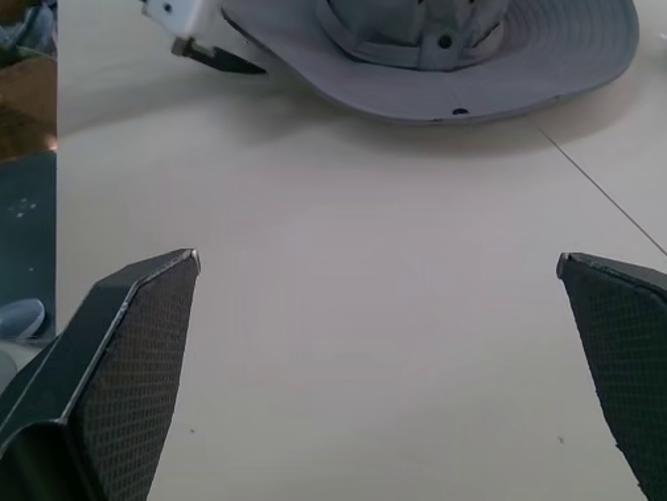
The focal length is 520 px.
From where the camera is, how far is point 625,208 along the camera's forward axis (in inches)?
13.65

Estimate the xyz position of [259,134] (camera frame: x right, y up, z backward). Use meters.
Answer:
(-0.057, 0.089, -0.394)

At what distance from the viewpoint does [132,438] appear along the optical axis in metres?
0.069

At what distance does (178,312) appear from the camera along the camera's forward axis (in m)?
0.087

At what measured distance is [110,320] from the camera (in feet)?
0.219

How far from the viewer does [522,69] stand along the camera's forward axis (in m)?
0.422

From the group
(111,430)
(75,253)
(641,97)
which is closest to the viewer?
(111,430)

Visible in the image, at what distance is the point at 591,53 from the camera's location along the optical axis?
41.2 centimetres

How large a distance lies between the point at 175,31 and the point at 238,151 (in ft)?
0.320

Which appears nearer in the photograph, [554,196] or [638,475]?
[638,475]

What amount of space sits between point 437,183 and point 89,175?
0.831 feet

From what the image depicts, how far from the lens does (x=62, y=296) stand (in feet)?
1.077

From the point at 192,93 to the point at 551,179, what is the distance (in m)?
0.289

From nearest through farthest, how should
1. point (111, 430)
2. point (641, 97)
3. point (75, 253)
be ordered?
1. point (111, 430)
2. point (75, 253)
3. point (641, 97)

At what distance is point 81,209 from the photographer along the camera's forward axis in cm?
35.6

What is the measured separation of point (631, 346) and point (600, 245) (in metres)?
0.272

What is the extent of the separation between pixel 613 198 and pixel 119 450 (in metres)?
0.361

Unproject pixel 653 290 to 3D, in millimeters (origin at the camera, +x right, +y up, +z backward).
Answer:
(47, -6, -78)

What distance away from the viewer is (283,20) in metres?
0.443

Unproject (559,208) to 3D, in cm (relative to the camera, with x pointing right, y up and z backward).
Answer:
(14.7, 2.8, -34.6)

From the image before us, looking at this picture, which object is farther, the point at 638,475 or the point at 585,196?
the point at 585,196

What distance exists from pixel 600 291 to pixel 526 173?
29.3 cm

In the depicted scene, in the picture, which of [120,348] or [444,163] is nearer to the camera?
[120,348]
